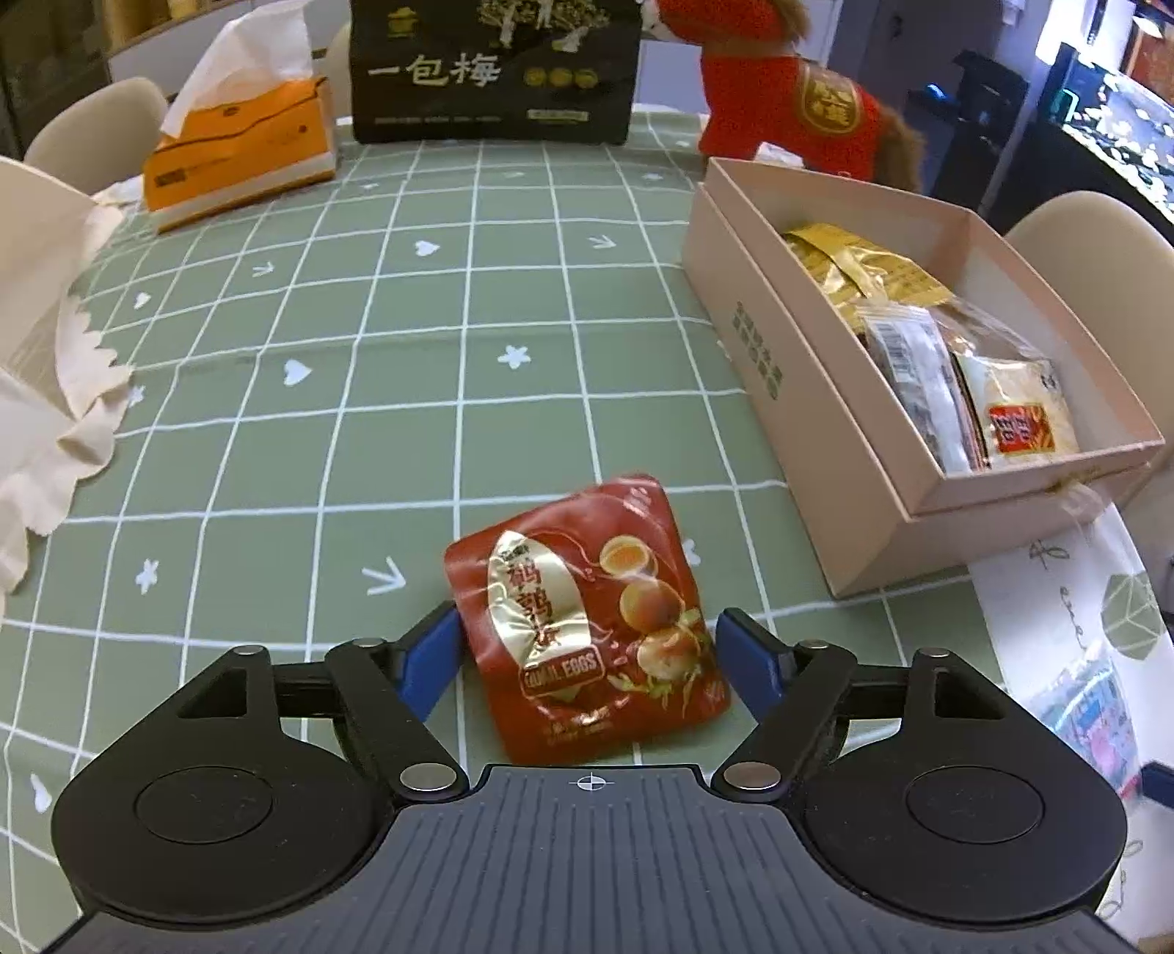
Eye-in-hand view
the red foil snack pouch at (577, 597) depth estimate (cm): 13.6
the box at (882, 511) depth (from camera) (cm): 14.5
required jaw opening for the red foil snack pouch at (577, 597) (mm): 59
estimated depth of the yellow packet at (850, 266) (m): 0.223
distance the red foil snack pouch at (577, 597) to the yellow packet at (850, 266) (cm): 20.1
